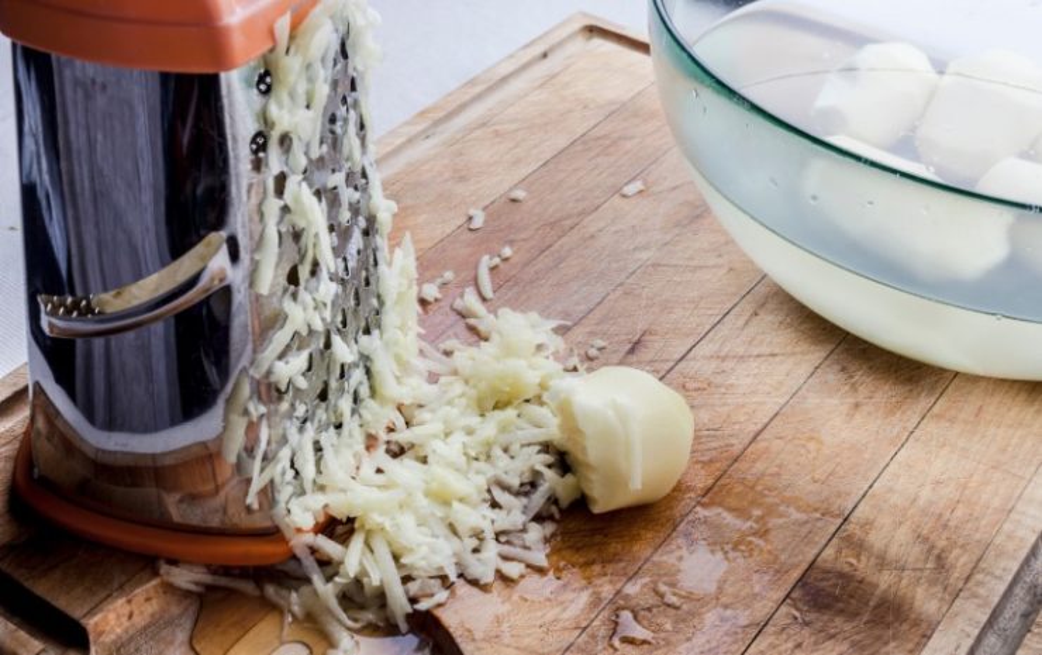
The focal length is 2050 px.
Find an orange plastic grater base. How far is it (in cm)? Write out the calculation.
Position in the image: (142, 534)
Edges: (16, 492), (289, 557)
Apparent size = √((289 − 16)² + (557 − 492)²) = 281 px
Real size ≈ 10.0 cm
Depth = focal length × real size ÷ apparent size = 2050 × 10.0 ÷ 281 = 73.0 cm
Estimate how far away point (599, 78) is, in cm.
97.8
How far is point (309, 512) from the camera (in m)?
0.74
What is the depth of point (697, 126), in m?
0.80
